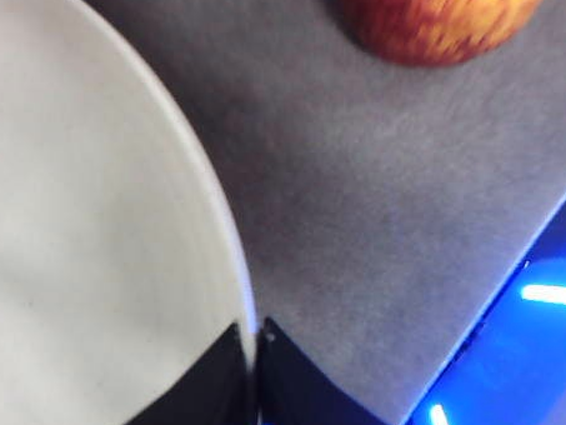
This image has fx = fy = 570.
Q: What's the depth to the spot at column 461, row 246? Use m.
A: approximately 0.221 m
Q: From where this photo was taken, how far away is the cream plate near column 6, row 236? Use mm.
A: approximately 177 mm
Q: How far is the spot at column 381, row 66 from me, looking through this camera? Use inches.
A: approximately 8.8 in
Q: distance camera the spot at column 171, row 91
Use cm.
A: approximately 23.3 cm
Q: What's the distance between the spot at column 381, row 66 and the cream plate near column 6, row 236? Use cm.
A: approximately 14.9 cm
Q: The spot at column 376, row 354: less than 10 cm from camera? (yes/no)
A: no
